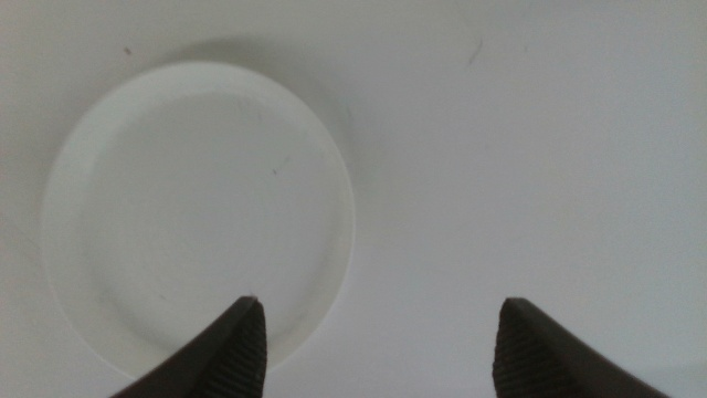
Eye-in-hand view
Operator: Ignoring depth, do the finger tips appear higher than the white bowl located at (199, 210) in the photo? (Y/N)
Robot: N
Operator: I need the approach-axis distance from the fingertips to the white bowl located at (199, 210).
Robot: 17.2 centimeters
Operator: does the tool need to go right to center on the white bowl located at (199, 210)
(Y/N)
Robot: N
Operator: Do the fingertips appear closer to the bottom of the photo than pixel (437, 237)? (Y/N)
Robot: Y
